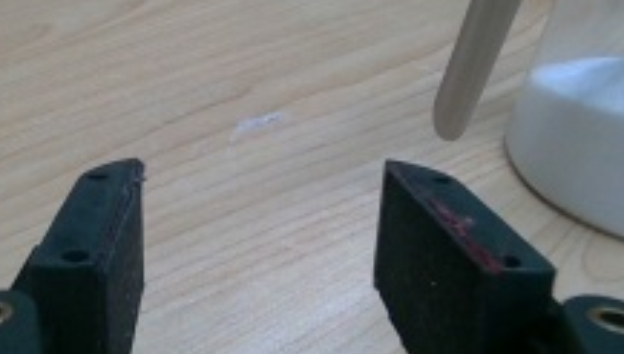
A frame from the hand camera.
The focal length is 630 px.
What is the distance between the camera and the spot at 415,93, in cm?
Roughly 25.5cm.
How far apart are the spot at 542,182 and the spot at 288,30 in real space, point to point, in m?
Roughly 0.130m.
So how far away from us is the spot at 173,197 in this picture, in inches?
Roughly 7.7in.
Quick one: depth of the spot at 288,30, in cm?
Roughly 28.6cm.
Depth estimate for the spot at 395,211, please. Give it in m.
Roughly 0.100m.
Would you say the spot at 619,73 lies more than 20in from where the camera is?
No.
